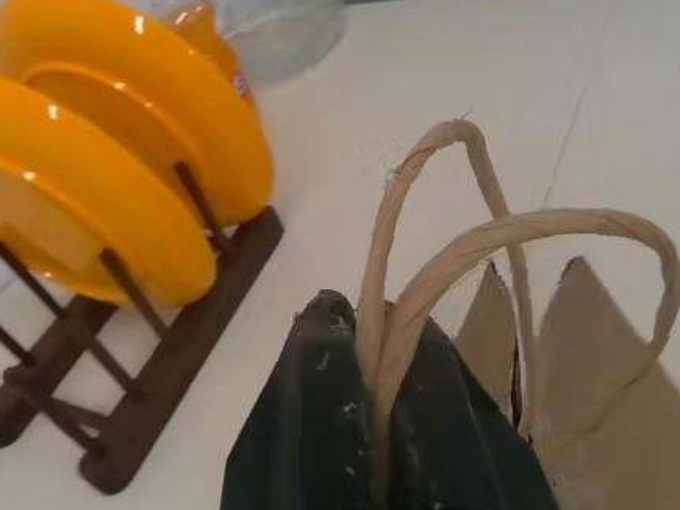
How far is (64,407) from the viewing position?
1.184ft

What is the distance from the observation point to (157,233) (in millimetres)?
295

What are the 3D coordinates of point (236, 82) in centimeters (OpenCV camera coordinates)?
(-8.2, -13.6, 48.6)

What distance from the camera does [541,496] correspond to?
61 millimetres

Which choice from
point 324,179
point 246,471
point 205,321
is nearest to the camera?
point 246,471

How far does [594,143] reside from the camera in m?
0.396

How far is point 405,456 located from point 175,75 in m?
0.288

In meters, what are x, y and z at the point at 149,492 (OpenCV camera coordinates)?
(-0.101, 0.125, 0.317)

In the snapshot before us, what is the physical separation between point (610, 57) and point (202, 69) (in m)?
0.304

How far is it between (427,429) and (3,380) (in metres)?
0.394

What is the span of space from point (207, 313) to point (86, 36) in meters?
0.165

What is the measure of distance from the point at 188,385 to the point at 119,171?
14.2 cm

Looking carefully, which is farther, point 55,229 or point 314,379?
point 55,229

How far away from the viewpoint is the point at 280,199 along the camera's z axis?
17.98 inches

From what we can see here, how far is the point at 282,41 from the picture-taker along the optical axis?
57.3cm

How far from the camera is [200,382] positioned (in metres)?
0.357

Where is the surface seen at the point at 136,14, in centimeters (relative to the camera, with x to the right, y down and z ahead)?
(-10.0, -11.8, 29.9)

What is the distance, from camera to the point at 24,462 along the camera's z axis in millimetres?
354

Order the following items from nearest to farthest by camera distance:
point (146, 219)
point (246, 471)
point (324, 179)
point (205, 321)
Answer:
point (246, 471) < point (146, 219) < point (205, 321) < point (324, 179)

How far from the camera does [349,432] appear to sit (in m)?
0.062

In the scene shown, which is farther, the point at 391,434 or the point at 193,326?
the point at 193,326

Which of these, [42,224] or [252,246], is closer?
[42,224]

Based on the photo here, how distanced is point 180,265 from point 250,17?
0.400 m
